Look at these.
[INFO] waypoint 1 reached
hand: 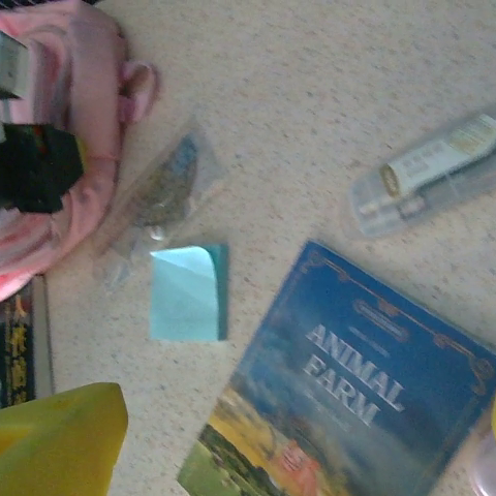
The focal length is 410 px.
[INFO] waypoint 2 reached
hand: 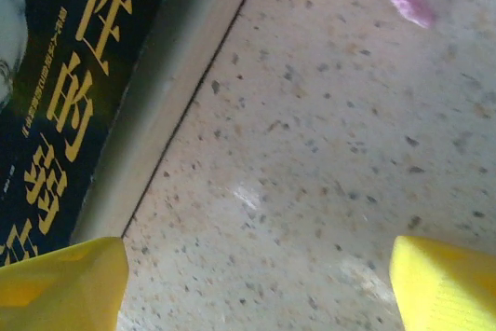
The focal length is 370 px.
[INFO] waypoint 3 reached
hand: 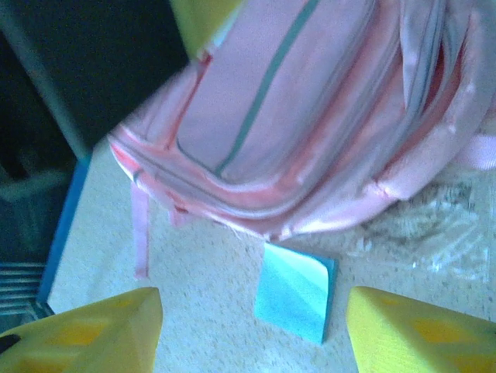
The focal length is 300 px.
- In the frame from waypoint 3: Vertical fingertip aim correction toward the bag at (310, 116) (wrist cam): up
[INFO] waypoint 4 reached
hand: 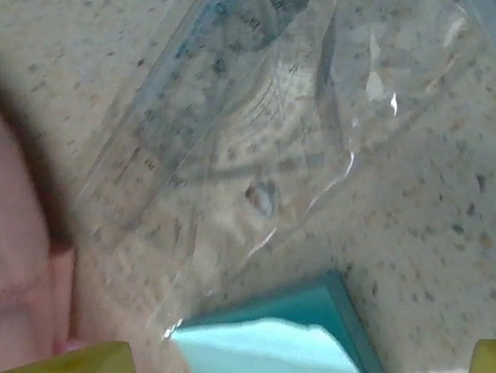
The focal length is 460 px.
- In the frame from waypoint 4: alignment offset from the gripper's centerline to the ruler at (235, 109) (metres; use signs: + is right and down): [-0.023, -0.028]
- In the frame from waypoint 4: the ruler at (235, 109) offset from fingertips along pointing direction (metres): 0.090
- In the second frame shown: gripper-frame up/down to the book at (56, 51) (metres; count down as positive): -0.036
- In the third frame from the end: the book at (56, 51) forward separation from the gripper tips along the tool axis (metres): 0.062
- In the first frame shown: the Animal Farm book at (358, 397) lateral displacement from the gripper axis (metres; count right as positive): 0.032
